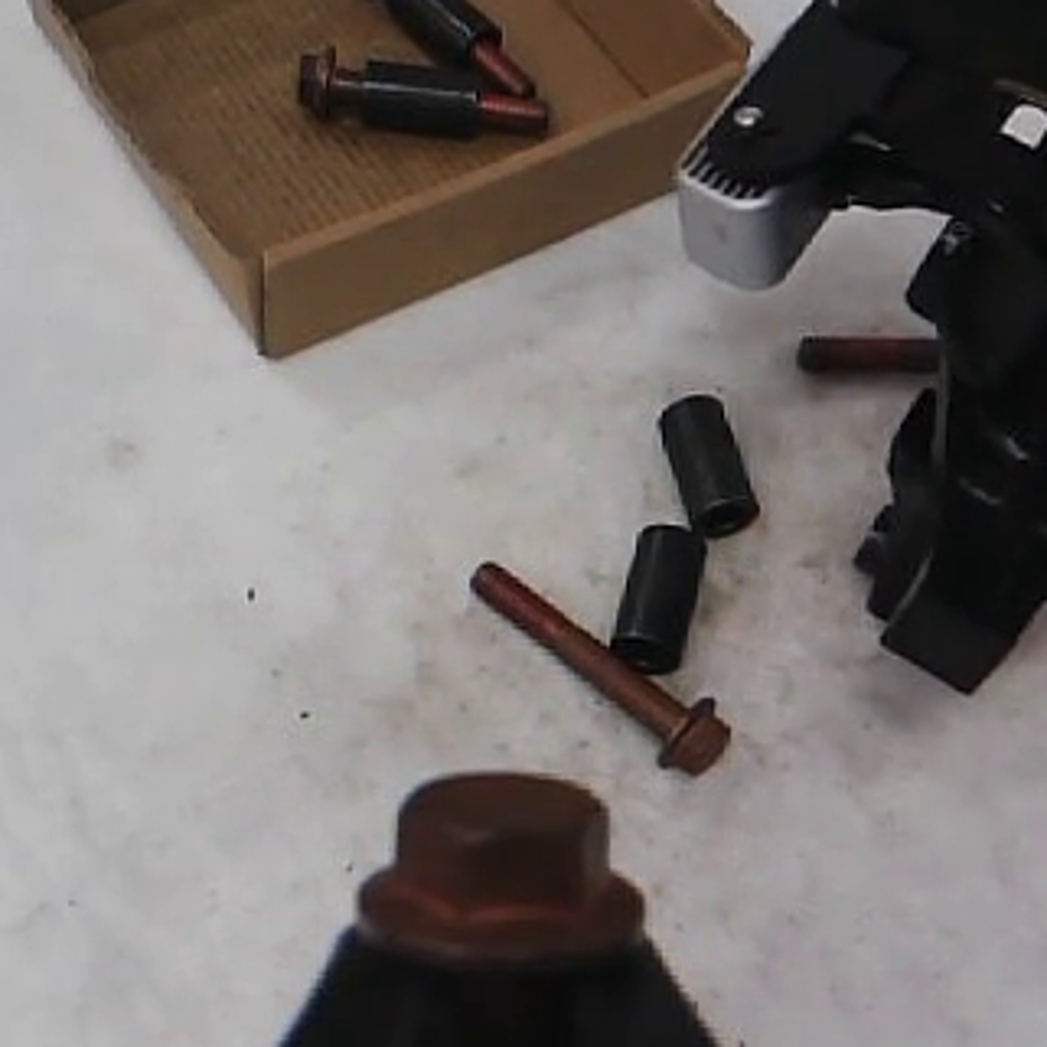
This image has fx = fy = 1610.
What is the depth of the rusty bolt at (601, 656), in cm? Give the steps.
True size: about 7.2 cm
Endpoints: (502, 566), (717, 761)
Size in pixels = sqrt((717 - 502)^2 + (761 - 566)^2) = 290 px
Distance = focal length * true size / size in pixels = 1610 * 7.2 / 290 = 40.0 cm
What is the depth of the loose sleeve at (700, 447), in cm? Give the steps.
True size: about 3.7 cm
Endpoints: (685, 400), (730, 536)
Size in pixels = sqrt((730 - 685)^2 + (536 - 400)^2) = 143 px
Distance = focal length * true size / size in pixels = 1610 * 3.7 / 143 = 41.7 cm
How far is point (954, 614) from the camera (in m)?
0.33
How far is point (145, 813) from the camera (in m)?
0.36
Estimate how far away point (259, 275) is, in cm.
40.2
